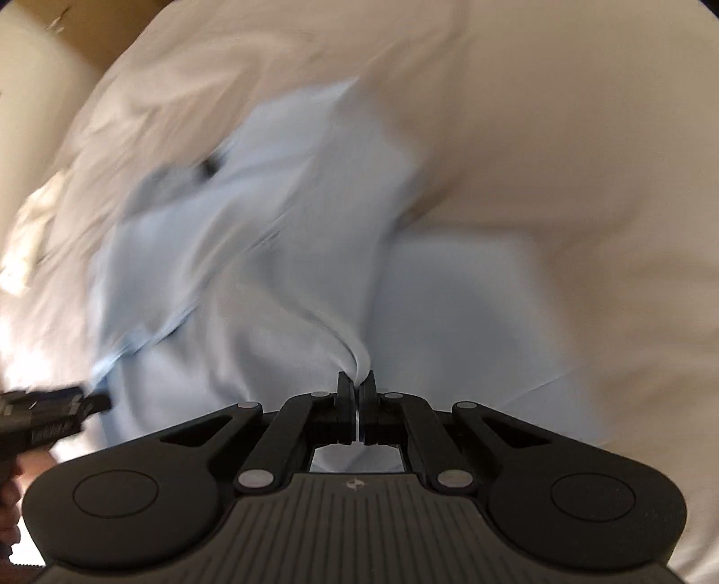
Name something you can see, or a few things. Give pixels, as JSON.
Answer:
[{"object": "sweatshirt", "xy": [279, 287]}, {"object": "white cloth", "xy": [27, 242]}]

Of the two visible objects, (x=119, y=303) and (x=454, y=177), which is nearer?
(x=454, y=177)

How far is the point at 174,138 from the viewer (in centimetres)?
36.0

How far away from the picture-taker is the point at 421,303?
7.99 inches

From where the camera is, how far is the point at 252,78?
341 mm

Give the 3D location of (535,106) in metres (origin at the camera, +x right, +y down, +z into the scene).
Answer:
(0.148, -0.169, 0.216)

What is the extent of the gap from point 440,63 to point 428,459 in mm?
330

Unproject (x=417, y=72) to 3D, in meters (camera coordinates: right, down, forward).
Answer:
(0.053, -0.219, 0.254)

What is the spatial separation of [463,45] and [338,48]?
13.9 centimetres

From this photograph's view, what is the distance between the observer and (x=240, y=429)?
0.076m

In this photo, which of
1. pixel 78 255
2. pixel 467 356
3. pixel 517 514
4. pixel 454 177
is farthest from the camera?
pixel 78 255

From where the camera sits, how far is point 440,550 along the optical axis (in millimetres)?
39

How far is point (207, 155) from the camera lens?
32.4cm

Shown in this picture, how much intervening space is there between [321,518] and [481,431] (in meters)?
0.046

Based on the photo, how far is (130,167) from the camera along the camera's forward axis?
1.242 ft

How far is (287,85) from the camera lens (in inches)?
12.21

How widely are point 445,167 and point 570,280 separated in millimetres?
124

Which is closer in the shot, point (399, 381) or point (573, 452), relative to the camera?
point (573, 452)
